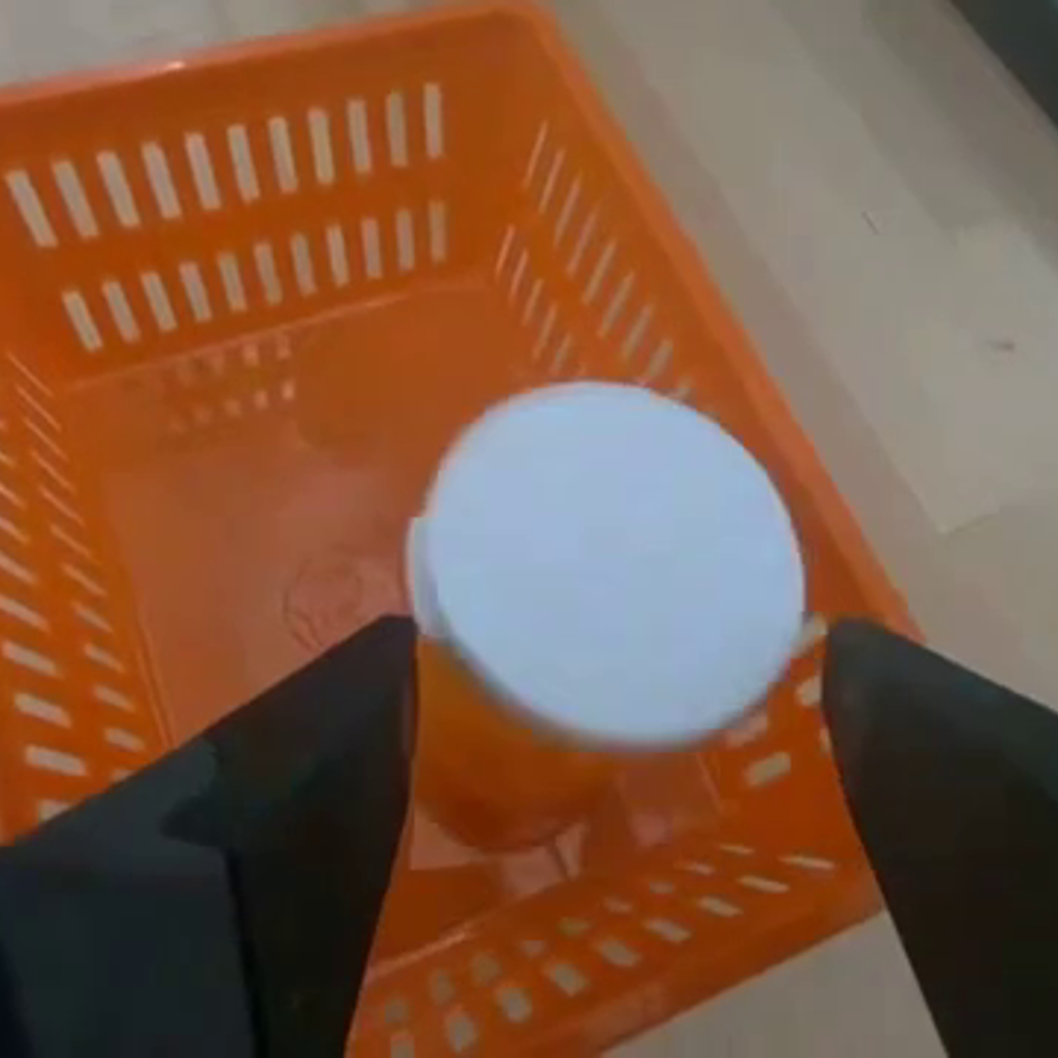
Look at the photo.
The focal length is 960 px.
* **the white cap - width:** 3.7 cm
